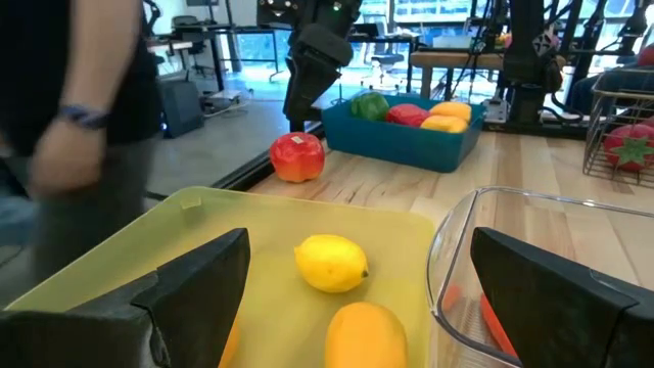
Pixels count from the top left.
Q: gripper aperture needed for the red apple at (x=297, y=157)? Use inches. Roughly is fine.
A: 3 in
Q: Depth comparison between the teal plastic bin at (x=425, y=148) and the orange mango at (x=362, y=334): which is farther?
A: The teal plastic bin
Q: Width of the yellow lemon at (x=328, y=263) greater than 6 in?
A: Nope
